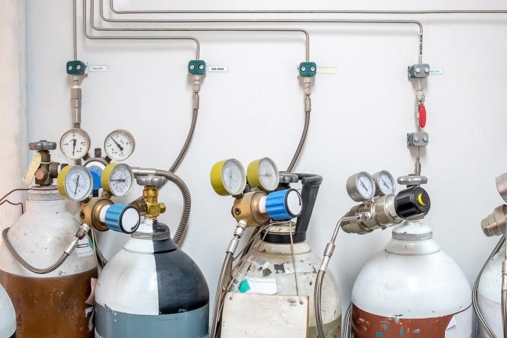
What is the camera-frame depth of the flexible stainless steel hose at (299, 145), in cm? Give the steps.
Opposite edges: (309, 111), (290, 172)
True size across the view ≈ 18.0 cm
Size in pixels = √((309 − 290)² + (172 − 111)²) = 64 px
Focal length ≈ 470 px
Distance from the camera = focal length × true size / size in pixels = 470 × 18.0 / 64 = 132.2 cm
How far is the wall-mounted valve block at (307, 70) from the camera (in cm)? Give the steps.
Opposite edges: (298, 69), (316, 69)
True size across the view ≈ 5.1 cm
Size in pixels = 316 − 298 = 18 px
Distance from the camera = focal length × true size / size in pixels = 470 × 5.1 / 18 = 133.2 cm
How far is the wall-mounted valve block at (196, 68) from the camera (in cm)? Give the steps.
Opposite edges: (187, 67), (206, 67)
True size across the view ≈ 5.2 cm
Size in pixels = 206 − 187 = 19 px
Distance from the camera = focal length × true size / size in pixels = 470 × 5.2 / 19 = 128.6 cm
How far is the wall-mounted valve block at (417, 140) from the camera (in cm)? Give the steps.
Opposite edges: (406, 139), (428, 139)
True size across the view ≈ 6.1 cm
Size in pixels = 428 − 406 = 22 px
Distance from the camera = focal length × true size / size in pixels = 470 × 6.1 / 22 = 130.3 cm
